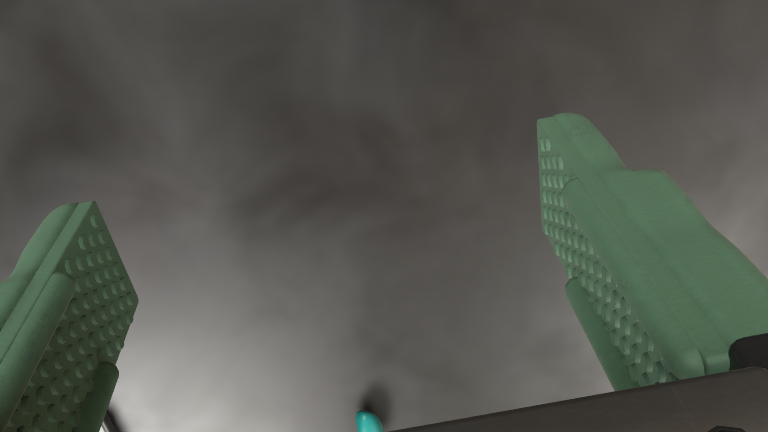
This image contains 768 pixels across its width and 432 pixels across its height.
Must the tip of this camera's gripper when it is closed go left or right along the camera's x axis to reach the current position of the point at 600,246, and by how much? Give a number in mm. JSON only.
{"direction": "right", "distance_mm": 46}

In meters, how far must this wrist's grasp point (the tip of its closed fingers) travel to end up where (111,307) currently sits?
0.050

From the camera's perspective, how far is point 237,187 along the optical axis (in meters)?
0.234

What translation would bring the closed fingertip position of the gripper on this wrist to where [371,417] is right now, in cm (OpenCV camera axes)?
(0.7, 8.4, 13.1)

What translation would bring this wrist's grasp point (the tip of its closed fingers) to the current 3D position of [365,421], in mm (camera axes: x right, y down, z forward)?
(5, 86, 130)

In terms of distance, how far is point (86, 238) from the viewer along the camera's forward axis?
0.137 metres

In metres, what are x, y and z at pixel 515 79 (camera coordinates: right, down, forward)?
(0.043, -0.044, 0.222)

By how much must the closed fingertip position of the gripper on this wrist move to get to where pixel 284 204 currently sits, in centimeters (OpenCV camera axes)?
(-2.2, -0.3, 8.6)

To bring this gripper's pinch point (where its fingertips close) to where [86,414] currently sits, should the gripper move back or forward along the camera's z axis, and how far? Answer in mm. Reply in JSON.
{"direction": "back", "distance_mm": 30}

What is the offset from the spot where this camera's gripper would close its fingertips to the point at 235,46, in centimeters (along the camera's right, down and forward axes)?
(-3.3, -5.1, 5.7)

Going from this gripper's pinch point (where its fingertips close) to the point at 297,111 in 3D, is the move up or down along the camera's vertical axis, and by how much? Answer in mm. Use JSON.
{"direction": "up", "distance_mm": 33}

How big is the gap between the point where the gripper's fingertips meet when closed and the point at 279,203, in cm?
8.9

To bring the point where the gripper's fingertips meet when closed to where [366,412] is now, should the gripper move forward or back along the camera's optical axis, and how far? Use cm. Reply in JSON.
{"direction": "forward", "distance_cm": 13.2}

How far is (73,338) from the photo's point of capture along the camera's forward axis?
0.414ft

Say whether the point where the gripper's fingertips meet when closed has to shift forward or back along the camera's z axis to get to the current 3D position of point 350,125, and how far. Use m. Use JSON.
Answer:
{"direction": "forward", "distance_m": 0.073}

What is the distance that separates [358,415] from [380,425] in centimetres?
1.1

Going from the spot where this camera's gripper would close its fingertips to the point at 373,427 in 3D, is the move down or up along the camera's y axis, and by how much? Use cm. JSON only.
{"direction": "down", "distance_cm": 8.8}

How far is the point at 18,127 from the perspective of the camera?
217 mm
